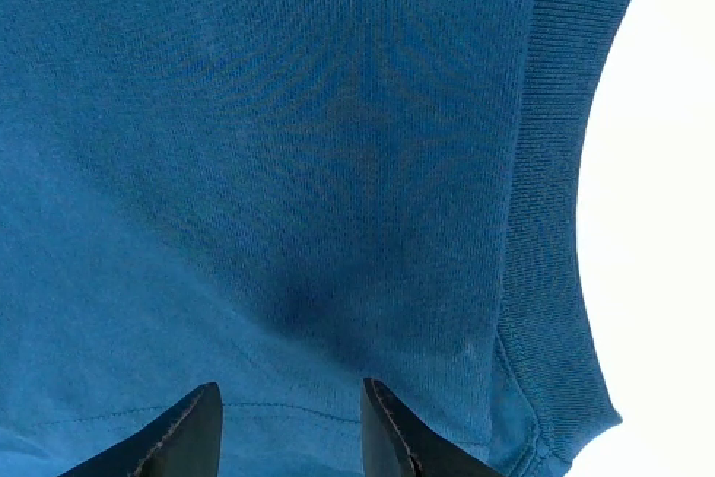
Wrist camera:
### Do you know how far the fingertips are from the navy blue soft cloth t-shirt @ (134, 184) (cm)? Round it.
Around 6 cm.

